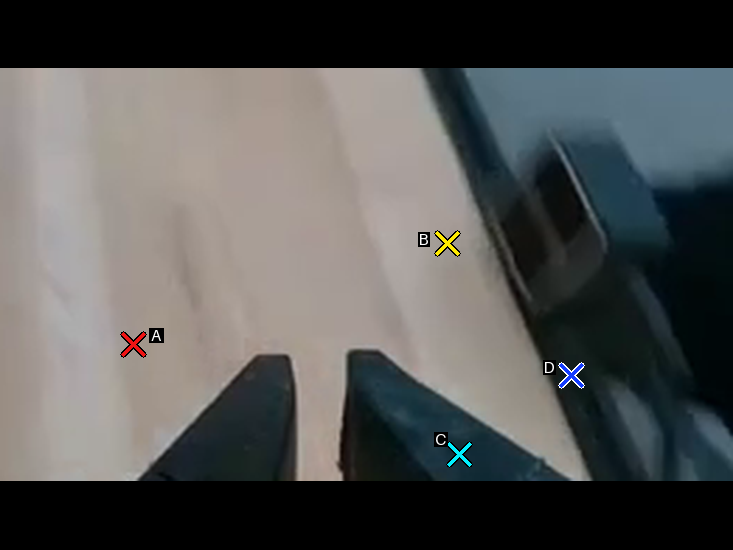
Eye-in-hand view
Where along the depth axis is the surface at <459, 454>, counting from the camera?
7.9 centimeters.
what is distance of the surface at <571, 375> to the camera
31.1 centimeters.
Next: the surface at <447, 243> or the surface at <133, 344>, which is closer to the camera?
The surface at <133, 344>.
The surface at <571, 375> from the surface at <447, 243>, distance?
6.1 centimeters.
